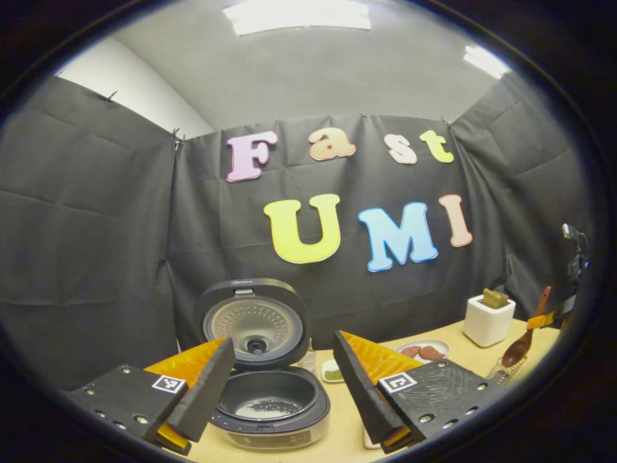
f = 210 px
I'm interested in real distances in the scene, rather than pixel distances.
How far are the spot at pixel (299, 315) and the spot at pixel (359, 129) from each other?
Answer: approximately 1229mm
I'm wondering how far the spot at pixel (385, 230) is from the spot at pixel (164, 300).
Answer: approximately 1144mm
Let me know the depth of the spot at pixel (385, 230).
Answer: approximately 923mm
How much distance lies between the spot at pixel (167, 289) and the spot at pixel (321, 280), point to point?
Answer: approximately 766mm
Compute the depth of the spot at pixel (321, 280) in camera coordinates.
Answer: approximately 869mm
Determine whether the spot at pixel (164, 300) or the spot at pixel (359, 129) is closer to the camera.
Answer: the spot at pixel (164, 300)
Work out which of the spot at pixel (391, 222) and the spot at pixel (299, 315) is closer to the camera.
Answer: the spot at pixel (299, 315)
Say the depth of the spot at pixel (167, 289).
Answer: approximately 815mm
